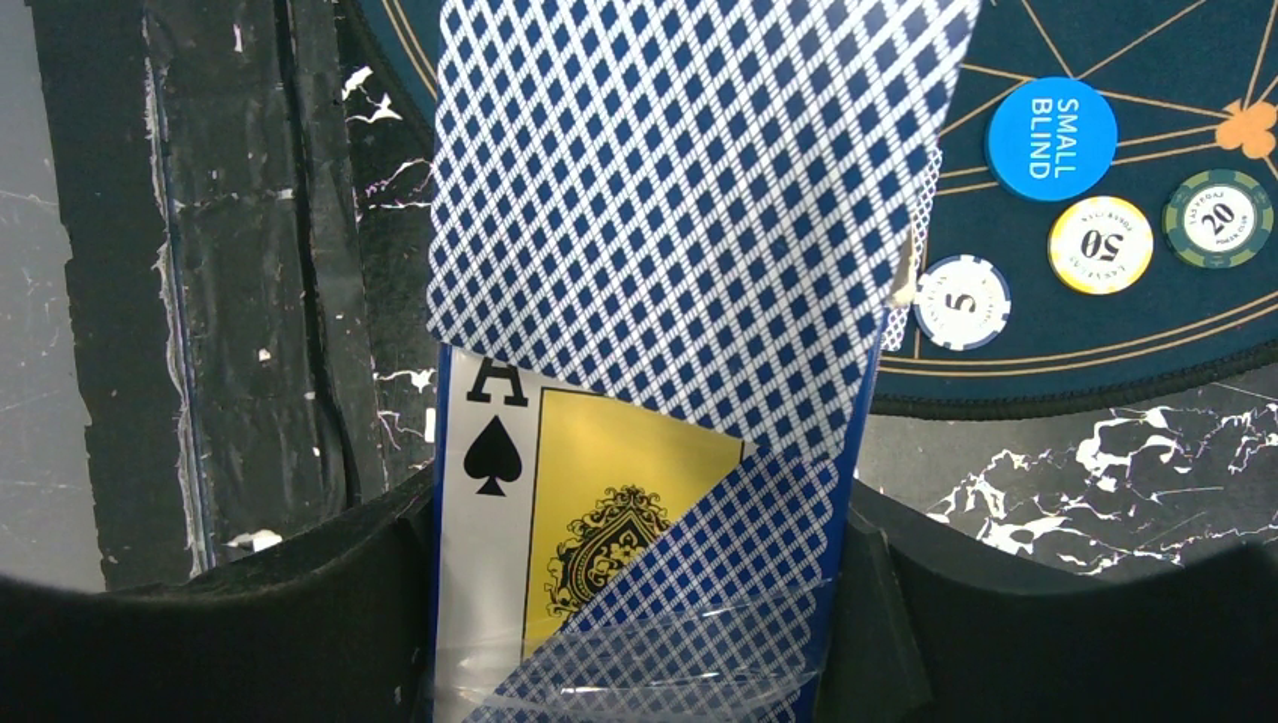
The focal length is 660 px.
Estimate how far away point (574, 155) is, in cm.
9.4
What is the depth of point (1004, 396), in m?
0.275
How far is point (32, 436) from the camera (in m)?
0.319
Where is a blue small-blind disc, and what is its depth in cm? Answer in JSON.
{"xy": [1054, 127], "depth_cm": 26.4}
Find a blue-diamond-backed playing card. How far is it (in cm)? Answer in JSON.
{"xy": [684, 139], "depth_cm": 9.3}
